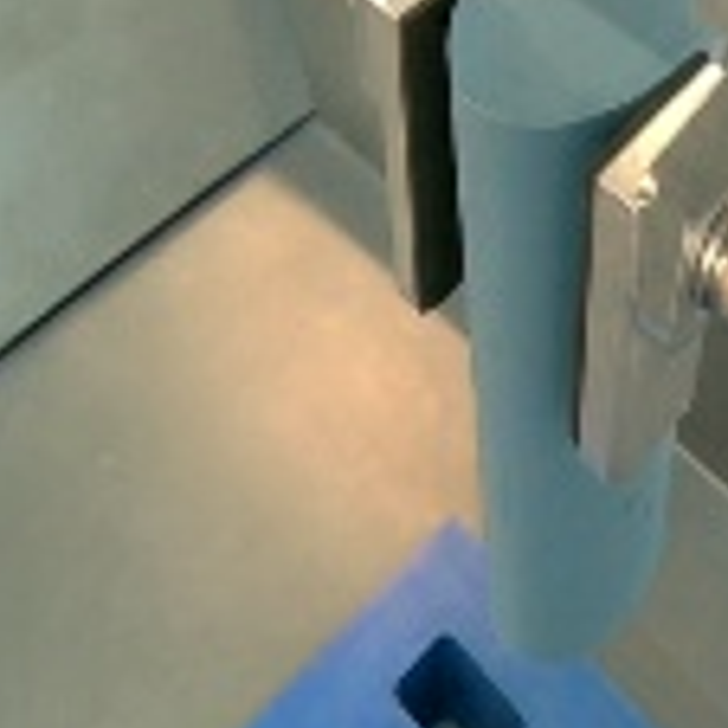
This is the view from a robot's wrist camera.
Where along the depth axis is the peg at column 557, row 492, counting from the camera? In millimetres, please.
151
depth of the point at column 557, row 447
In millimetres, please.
146
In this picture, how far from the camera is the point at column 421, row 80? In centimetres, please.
14
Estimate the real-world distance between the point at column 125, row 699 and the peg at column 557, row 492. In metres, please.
0.31
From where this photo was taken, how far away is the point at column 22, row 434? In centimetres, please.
50
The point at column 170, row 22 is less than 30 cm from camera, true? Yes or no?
No.
